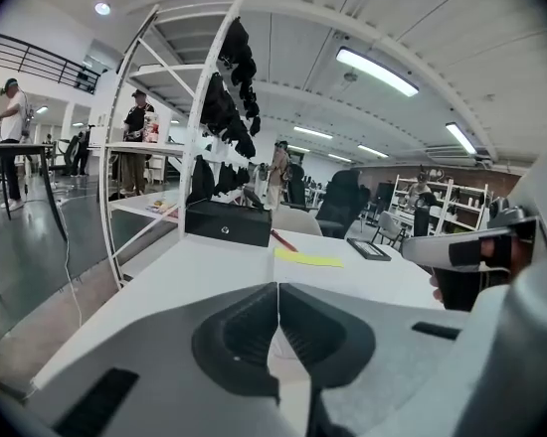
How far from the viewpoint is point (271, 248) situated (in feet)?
1.328

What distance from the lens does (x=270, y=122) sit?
4.416 meters

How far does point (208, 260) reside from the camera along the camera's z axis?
300mm

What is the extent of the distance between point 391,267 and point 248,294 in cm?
50.7

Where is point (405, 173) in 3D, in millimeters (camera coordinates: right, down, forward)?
(4288, -1422, 3791)

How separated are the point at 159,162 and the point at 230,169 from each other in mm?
3501

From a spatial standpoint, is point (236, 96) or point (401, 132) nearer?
point (236, 96)

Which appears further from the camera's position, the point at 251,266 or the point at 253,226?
the point at 253,226

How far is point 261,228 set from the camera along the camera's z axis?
39.2 cm

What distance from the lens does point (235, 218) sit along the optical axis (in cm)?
38.3

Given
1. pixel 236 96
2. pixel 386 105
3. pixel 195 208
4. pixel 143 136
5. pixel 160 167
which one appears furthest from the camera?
pixel 160 167

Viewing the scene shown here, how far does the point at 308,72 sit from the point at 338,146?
332.2 centimetres

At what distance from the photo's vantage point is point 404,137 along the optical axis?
2.774 m

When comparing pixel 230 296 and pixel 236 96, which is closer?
pixel 230 296

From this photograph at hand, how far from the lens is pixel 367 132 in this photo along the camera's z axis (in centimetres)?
343.5

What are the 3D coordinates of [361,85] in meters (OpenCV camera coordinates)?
(1.509, -2.257, 1.782)

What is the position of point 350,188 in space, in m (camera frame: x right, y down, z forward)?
(0.618, -0.239, 1.105)

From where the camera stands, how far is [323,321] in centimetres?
6.5

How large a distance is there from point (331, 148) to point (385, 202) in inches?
100.01

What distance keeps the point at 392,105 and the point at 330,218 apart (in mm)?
2896

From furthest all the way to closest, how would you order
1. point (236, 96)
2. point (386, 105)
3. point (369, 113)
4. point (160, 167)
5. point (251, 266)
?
point (160, 167) → point (369, 113) → point (386, 105) → point (236, 96) → point (251, 266)

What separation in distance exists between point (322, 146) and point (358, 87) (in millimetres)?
2659

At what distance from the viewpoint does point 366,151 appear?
435.5cm
